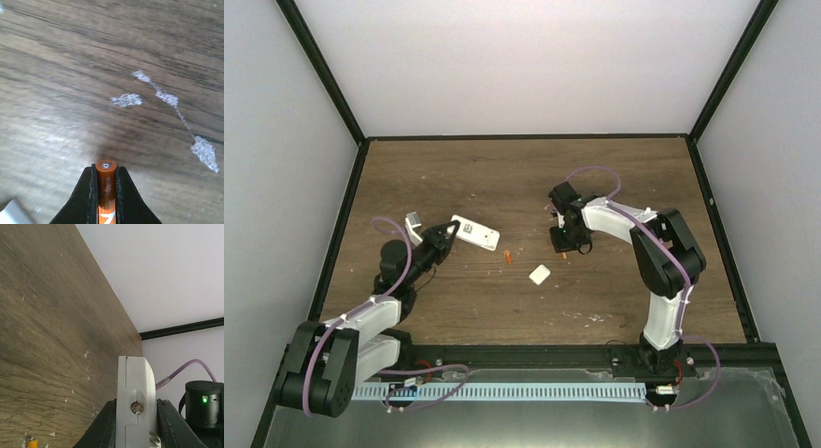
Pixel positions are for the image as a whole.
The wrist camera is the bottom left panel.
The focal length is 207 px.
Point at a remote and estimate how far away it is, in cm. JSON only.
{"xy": [135, 394], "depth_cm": 8.4}
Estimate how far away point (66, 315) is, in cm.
35.3
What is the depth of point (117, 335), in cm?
61.8
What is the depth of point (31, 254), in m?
0.293
